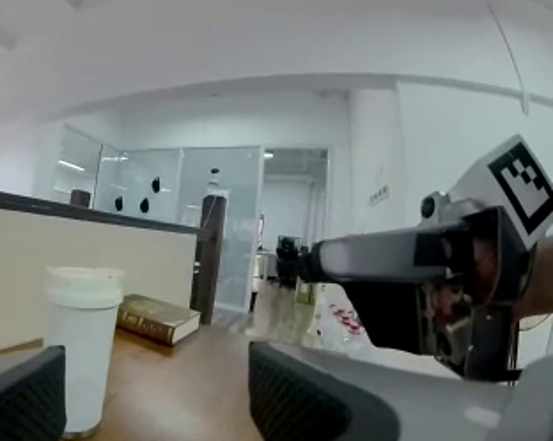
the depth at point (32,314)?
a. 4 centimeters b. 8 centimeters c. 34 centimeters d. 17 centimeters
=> c
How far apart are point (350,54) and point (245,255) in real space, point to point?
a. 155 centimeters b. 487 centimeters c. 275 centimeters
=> c
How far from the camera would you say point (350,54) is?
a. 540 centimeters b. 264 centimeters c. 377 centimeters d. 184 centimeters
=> d
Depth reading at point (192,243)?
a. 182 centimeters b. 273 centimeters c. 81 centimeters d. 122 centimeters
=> d
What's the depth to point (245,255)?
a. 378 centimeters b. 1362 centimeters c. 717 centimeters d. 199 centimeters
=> a
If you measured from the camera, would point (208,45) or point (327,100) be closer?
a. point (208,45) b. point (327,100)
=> a
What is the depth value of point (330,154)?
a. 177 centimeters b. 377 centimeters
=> b
